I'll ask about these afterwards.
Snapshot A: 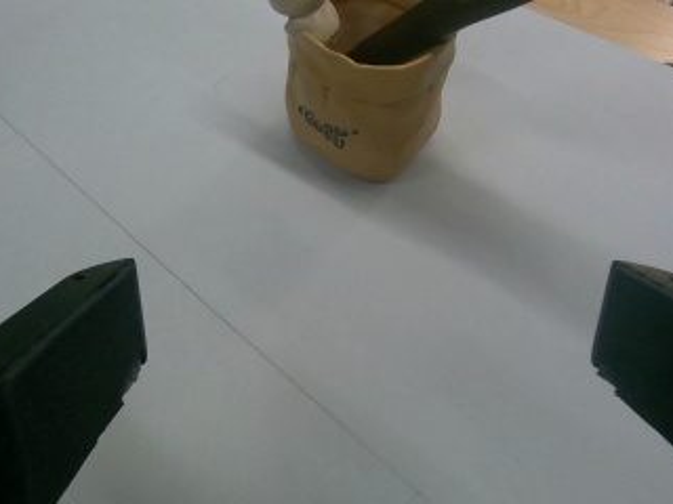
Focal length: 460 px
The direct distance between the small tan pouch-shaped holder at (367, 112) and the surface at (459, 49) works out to 5.6 inches.
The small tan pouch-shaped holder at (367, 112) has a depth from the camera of 8.1 inches.
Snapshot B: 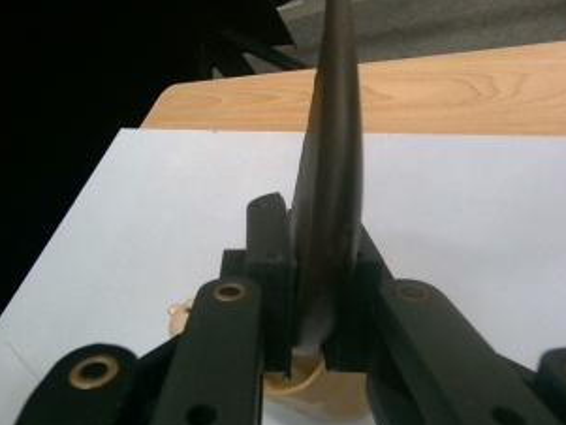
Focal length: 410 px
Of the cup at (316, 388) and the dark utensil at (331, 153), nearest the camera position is the dark utensil.
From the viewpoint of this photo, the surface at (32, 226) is 41.0 inches away.
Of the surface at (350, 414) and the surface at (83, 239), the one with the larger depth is the surface at (83, 239).
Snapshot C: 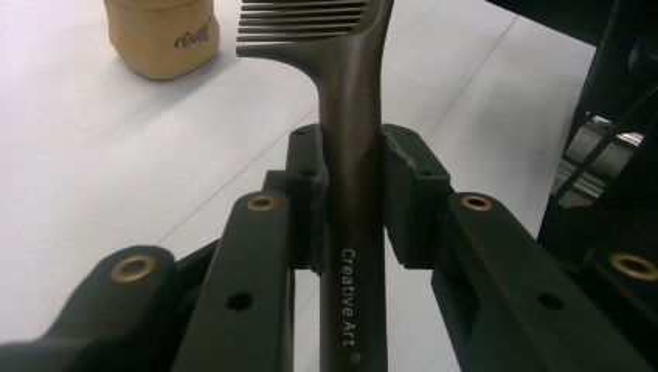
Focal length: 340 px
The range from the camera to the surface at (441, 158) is 11.0 inches.
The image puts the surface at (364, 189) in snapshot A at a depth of 9.9 inches.
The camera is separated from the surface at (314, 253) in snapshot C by 3.3 inches.
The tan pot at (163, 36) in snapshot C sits 9.7 inches from the camera.
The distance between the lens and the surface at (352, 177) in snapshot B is 2.7 inches.
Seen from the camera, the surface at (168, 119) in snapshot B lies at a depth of 21.6 inches.
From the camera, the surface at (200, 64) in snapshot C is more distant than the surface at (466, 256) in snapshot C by 8.6 inches.
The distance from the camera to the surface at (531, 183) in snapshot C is 11.1 inches.
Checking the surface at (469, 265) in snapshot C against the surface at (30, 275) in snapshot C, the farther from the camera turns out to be the surface at (30, 275) in snapshot C.
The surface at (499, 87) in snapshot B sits 12.2 inches from the camera.
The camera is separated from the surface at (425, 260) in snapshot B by 9.9 inches.
